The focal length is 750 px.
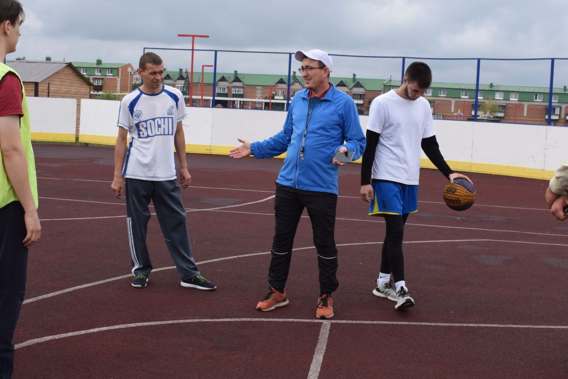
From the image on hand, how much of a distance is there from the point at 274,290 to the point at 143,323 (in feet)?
3.65

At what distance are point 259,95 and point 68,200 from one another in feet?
46.5

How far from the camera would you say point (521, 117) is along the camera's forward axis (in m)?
21.4

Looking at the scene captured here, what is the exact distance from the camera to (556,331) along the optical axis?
593 cm

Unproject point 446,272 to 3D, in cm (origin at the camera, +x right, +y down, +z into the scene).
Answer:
(170, 86, 790)

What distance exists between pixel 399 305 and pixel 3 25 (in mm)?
3812

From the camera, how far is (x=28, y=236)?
3.79 m

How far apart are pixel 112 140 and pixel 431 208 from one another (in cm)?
1587

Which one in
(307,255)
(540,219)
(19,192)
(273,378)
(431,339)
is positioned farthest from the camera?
(540,219)

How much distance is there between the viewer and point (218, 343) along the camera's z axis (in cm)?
533

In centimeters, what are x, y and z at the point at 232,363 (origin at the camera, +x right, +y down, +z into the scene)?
(-33, 113, 494)

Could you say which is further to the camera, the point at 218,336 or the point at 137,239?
the point at 137,239

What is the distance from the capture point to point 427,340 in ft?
18.3

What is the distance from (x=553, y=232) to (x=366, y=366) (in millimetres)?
6933

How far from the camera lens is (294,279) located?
7300mm

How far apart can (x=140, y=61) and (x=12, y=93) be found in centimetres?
322

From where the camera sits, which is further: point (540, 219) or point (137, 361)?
point (540, 219)

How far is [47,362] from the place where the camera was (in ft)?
15.9

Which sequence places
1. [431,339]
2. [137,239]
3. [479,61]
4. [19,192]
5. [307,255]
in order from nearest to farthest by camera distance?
1. [19,192]
2. [431,339]
3. [137,239]
4. [307,255]
5. [479,61]

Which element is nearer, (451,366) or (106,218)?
(451,366)

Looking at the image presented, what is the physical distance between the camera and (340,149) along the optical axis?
5.92 metres

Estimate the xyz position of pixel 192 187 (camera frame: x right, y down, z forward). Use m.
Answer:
(-1.79, -0.05, 14.66)

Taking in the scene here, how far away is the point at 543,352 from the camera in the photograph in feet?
17.8
